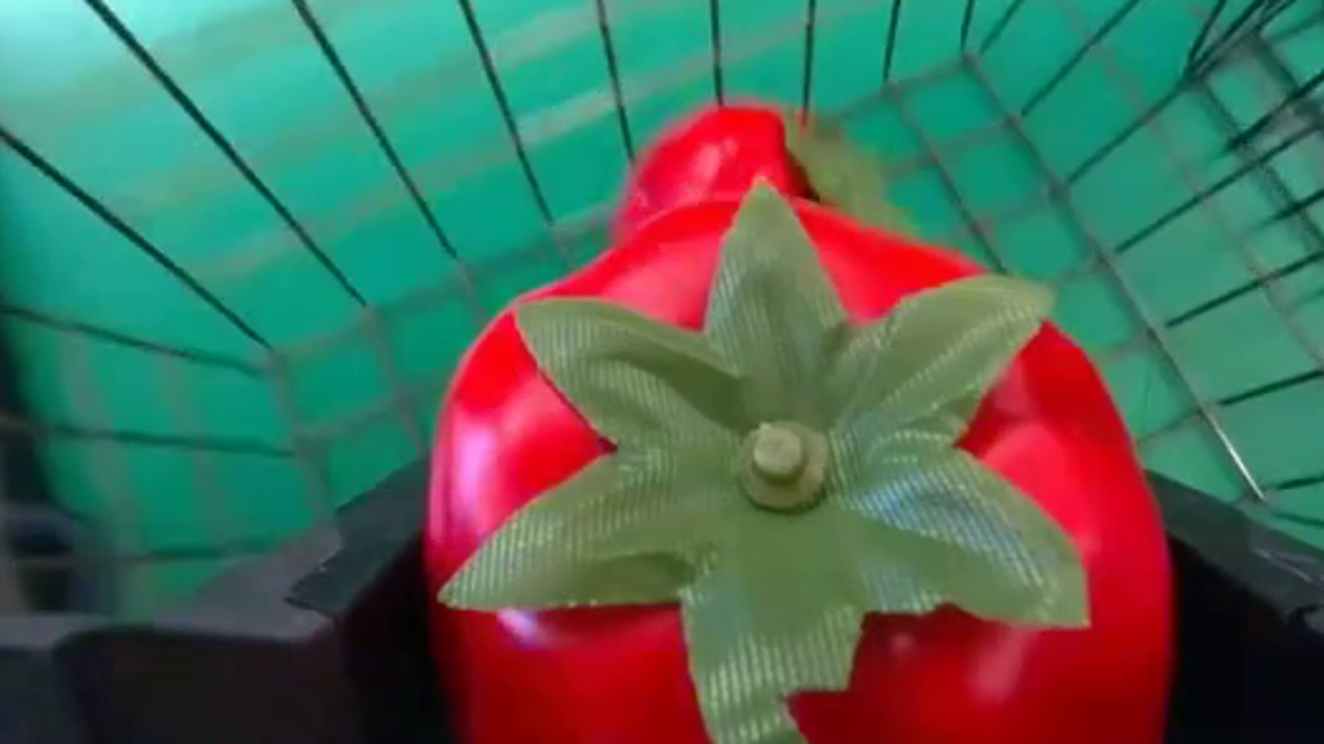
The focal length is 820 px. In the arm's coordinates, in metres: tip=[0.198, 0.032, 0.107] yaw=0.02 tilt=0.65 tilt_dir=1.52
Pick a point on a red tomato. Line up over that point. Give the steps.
Red tomato: at (793, 485)
Going straight down, the gripper lands at: (761, 447)
Offset right in the image ≈ -0.003 m
Offset up in the image ≈ -0.008 m
Image right, in the arm's axes = (cos(yaw), sin(yaw)) = (cos(0.02), sin(0.02)) = (1.000, 0.020)
Image up, in the arm's axes = (-sin(yaw), cos(yaw)) = (-0.020, 1.000)
Move = offset right × image right + offset up × image up = -0.003 × (1.000, 0.020) + (-0.008) × (-0.020, 1.000) = (-0.003, -0.008) m
Target = tip + move = (0.198, 0.032) + (-0.003, -0.008) = (0.195, 0.024) m
Length of the move = √((-0.003)² + (-0.008)²) = 0.009 m
Lined up already (within 0.02 m)? 0.009 < 0.02, so yes
